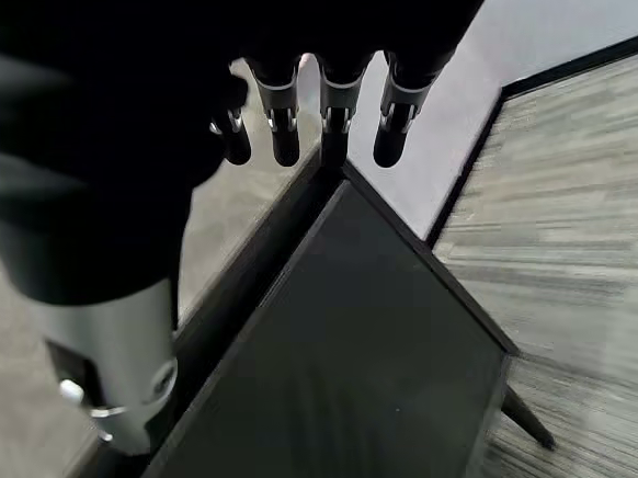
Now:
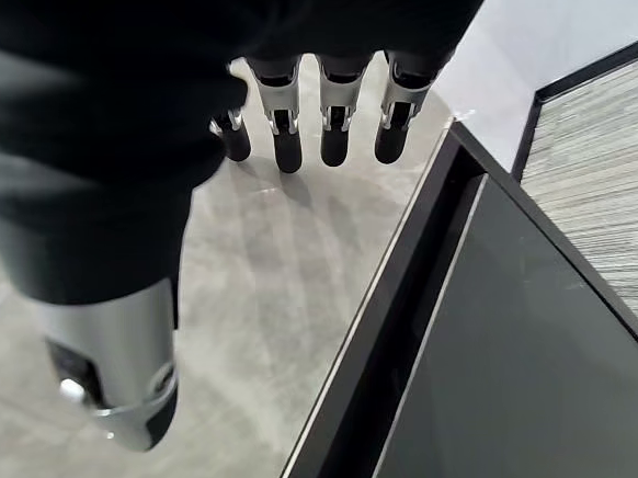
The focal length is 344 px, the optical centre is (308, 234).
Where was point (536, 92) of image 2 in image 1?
[502, 88]
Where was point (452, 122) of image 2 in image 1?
hidden
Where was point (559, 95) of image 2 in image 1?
[521, 94]
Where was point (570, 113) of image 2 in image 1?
[525, 113]
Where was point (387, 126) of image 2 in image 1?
on the gripper
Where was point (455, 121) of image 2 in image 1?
hidden
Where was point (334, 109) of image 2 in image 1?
on the gripper
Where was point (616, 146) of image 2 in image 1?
[553, 150]
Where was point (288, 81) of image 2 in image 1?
on the gripper
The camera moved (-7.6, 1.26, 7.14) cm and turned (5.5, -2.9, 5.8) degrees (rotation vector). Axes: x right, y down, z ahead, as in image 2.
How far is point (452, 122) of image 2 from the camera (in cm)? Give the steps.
In image 1: hidden, so can't triangulate
Estimated depth ≈ 28.0 cm
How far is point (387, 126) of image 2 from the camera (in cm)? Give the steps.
In image 1: it moves with the camera, so can't triangulate
Estimated depth ≈ 15.1 cm
